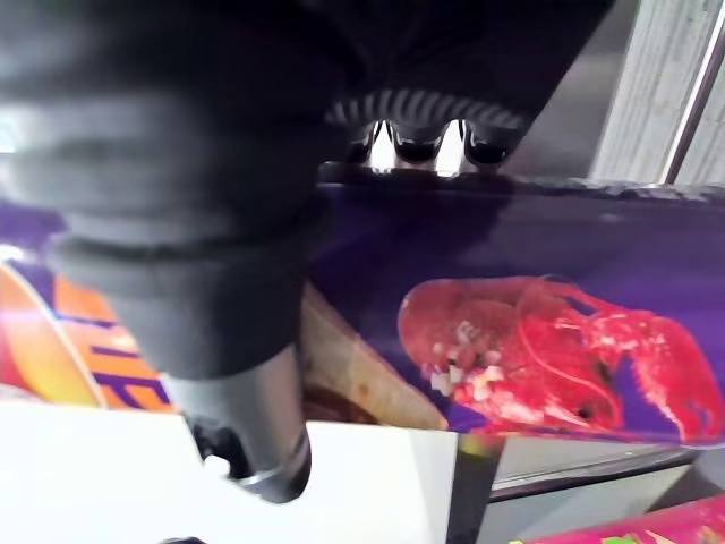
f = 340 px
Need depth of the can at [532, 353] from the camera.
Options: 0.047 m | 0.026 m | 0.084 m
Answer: 0.084 m
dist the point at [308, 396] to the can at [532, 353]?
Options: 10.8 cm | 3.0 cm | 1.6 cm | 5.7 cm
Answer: 5.7 cm
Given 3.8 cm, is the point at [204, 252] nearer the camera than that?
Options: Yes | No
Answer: No
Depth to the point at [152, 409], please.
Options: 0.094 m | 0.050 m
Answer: 0.094 m
